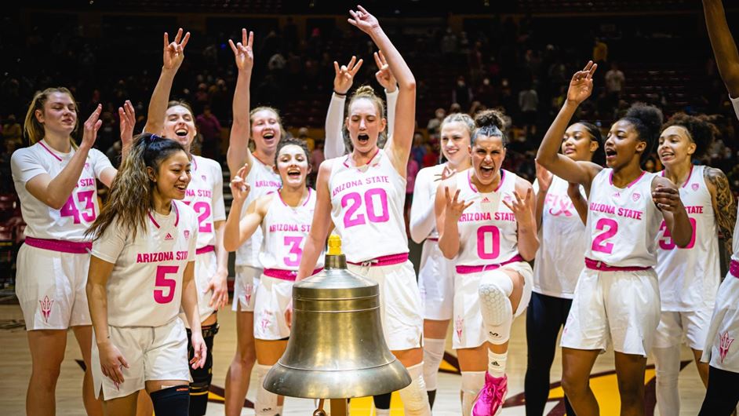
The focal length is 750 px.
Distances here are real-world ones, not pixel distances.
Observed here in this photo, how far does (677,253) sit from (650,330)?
0.77m

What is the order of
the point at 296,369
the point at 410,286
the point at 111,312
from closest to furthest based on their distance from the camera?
the point at 296,369, the point at 111,312, the point at 410,286

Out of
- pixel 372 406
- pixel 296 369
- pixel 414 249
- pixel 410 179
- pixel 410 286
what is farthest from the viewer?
pixel 410 179

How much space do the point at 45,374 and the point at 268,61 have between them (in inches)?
568

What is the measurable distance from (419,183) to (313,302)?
3108 mm

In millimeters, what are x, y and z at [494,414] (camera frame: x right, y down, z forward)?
(671, 1109, 4027)

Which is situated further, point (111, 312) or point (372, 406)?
point (372, 406)

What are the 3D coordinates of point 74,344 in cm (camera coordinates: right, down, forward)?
(-293, 136, 745)

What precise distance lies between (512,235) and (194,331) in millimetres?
1889

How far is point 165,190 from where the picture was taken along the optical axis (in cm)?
349

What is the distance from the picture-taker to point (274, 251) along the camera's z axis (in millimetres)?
4539

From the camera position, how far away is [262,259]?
459cm

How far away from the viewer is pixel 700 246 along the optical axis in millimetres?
4422

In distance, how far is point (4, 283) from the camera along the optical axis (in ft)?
34.2

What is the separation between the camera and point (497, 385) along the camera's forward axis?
404 centimetres

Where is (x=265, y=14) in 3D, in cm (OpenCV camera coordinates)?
(-286, -533, 2067)

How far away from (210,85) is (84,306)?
12.6m

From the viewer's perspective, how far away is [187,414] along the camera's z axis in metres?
3.38

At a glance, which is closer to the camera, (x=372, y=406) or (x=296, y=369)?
(x=296, y=369)

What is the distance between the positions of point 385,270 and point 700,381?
3.51 m

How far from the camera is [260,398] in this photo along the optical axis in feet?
14.2

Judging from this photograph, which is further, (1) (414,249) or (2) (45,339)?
(1) (414,249)

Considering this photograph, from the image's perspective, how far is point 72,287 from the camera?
4102mm
